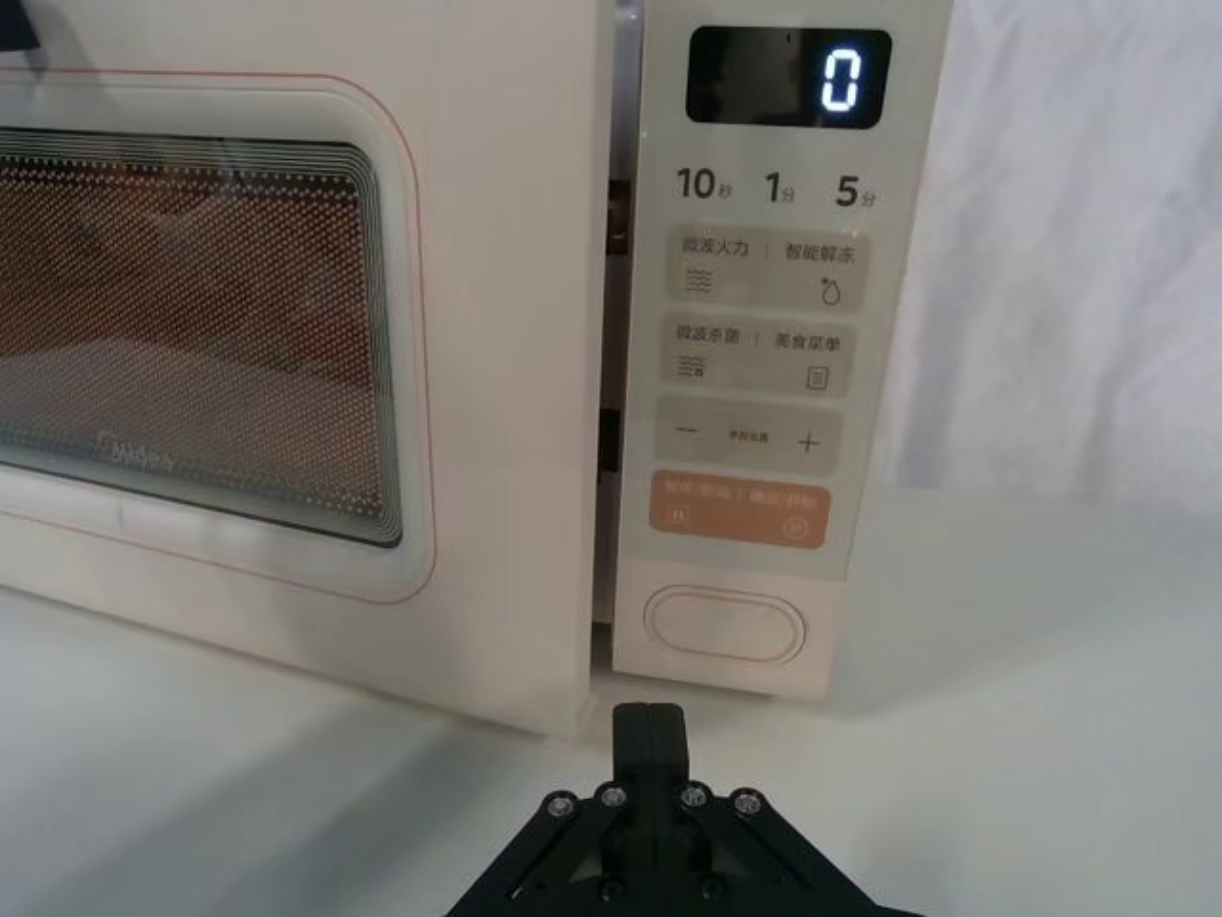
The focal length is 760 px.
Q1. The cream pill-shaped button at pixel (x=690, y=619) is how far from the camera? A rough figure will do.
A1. 27 cm

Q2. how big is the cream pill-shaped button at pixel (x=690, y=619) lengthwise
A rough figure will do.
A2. 6 cm

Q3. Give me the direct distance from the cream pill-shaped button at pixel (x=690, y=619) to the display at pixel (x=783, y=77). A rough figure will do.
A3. 17 cm

